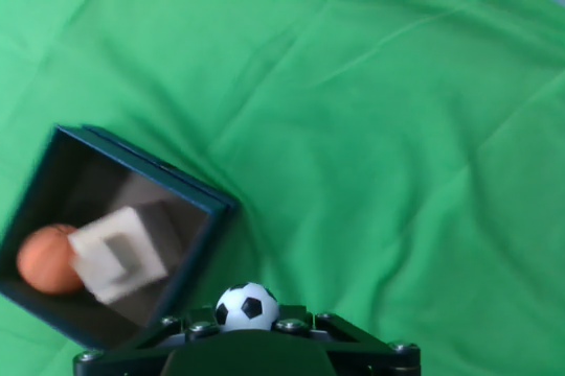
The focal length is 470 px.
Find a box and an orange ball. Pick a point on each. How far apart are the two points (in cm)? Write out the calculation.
Box: at (97, 177), depth: about 43.9 cm
Orange ball: at (46, 254), depth: about 38.7 cm
Gap across the image: about 6.8 cm
Depth gap = 43.9 - 38.7 = 5.2 cm
Straight-line distance = sqrt(gap across the image^2 + depth gap^2) = sqrt(6.8^2 + 5.2^2) = 8.6 cm
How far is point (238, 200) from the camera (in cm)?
42.1
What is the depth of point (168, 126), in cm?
43.0
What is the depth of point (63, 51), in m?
0.442
